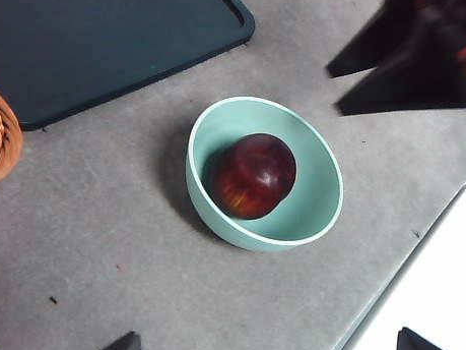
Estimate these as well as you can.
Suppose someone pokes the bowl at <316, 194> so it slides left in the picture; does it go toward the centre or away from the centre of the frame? Toward the centre.
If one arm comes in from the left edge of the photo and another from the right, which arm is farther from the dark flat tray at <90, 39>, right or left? Right.
